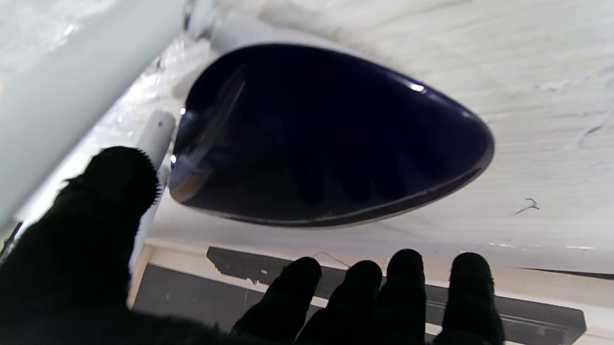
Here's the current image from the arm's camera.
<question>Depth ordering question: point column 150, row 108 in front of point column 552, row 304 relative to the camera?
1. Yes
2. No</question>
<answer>1</answer>
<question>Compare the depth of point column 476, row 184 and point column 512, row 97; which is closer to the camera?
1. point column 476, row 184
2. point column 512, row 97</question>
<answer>2</answer>
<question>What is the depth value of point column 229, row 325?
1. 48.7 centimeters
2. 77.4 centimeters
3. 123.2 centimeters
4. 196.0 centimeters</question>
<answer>1</answer>
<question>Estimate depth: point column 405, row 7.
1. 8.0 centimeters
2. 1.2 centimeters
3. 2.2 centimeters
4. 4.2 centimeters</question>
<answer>1</answer>
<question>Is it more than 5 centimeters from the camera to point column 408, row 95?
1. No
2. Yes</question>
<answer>2</answer>
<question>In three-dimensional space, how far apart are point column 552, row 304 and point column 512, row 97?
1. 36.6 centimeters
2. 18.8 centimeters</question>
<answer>1</answer>
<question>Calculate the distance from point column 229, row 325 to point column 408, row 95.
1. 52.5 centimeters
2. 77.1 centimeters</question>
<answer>1</answer>
